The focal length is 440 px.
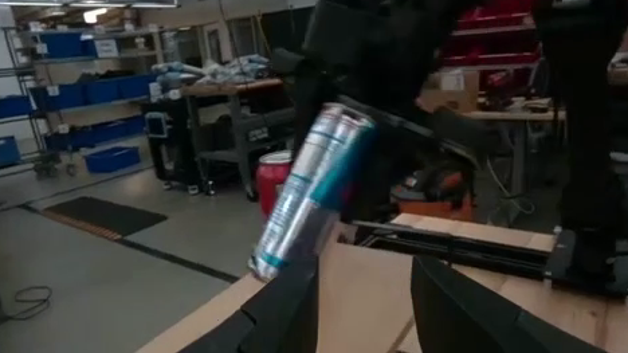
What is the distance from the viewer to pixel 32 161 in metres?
5.16

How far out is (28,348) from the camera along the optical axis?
81.10 inches

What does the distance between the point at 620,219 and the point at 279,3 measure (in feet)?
18.08

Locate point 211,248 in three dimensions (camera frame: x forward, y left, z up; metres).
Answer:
(2.959, 0.697, -0.495)

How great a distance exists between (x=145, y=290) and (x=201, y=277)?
0.32m

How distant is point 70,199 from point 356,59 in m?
4.83

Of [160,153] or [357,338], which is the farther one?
[160,153]

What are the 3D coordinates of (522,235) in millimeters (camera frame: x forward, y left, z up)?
(824, -406, -115)

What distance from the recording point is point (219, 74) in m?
3.76

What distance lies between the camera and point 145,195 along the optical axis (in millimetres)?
4272

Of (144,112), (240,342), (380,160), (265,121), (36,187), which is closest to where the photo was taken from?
(240,342)

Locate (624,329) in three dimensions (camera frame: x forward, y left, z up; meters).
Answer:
(0.537, -0.405, -0.199)

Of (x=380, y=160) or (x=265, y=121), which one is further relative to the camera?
(x=265, y=121)

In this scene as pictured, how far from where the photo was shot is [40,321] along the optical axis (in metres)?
2.29

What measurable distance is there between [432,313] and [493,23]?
13.828 feet

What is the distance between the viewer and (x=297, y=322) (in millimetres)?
70

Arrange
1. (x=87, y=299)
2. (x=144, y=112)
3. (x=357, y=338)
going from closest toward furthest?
(x=357, y=338), (x=87, y=299), (x=144, y=112)

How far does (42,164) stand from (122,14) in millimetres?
2115

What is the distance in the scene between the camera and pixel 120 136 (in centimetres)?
551.6

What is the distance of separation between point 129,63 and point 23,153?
164.6 cm

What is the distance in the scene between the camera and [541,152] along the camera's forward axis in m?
3.40

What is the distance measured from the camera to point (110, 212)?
387.4cm

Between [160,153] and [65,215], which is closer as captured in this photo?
[65,215]
